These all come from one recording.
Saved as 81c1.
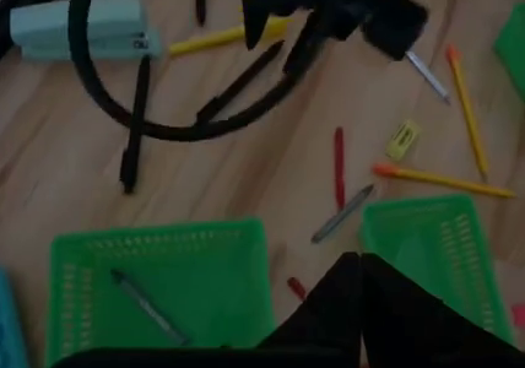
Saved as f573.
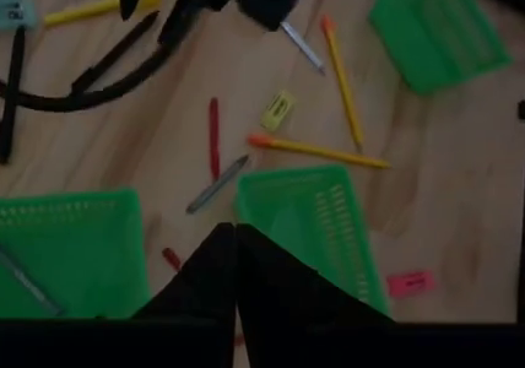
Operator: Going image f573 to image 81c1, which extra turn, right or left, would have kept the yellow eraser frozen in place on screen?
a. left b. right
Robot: b
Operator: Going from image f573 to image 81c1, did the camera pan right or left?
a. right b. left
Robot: b
